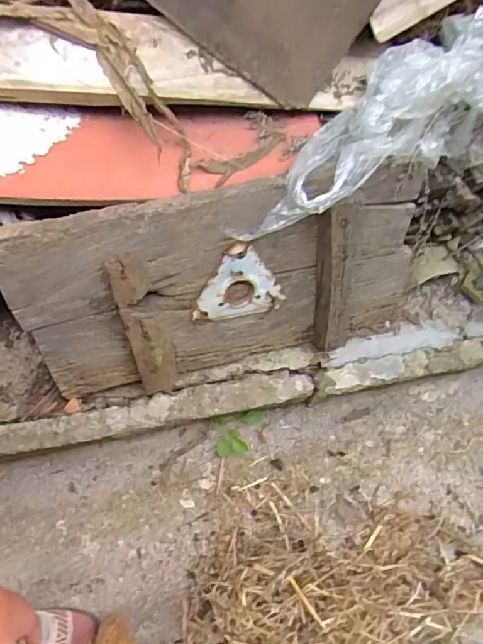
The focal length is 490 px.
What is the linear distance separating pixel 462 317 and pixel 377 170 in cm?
43.9

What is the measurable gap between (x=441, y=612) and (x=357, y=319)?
566 millimetres

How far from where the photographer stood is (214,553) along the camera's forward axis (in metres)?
0.936

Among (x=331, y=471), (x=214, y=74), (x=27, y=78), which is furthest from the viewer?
(x=331, y=471)

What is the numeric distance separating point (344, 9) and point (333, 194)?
0.301m

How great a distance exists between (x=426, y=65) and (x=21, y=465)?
1024 millimetres

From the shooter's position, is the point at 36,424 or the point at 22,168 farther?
the point at 36,424

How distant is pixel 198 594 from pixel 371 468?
436 mm

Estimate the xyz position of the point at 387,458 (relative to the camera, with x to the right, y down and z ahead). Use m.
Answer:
(0.312, 0.294, 1.050)

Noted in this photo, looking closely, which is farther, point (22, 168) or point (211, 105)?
point (211, 105)

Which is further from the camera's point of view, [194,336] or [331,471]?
[331,471]

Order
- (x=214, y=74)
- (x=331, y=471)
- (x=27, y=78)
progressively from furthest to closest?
(x=331, y=471), (x=214, y=74), (x=27, y=78)

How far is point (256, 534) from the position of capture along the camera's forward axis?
96.0 cm

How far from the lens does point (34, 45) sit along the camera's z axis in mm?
722

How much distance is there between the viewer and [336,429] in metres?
1.072

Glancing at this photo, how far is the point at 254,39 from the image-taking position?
0.754m

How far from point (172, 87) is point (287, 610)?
0.875 meters

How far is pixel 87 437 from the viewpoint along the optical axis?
2.928ft

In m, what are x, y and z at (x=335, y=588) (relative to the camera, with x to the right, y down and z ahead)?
(0.168, 0.479, 0.855)

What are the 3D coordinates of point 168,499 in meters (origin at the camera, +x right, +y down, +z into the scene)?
(-0.152, 0.368, 0.991)

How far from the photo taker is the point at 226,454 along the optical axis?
3.388 feet

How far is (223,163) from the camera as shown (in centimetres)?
78.6

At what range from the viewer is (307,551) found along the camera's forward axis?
36.89 inches
